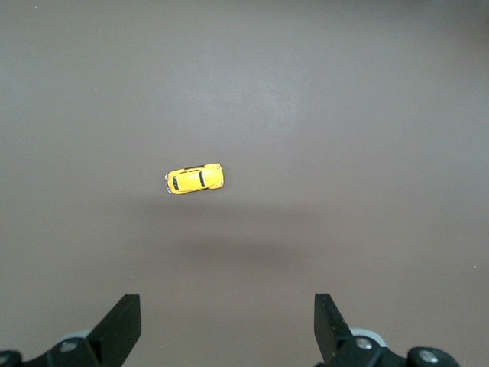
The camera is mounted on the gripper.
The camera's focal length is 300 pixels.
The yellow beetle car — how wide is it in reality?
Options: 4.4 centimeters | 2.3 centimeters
4.4 centimeters
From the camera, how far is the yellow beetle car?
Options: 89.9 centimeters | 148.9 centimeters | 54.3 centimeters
54.3 centimeters
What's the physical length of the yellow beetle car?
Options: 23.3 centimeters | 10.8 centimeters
10.8 centimeters
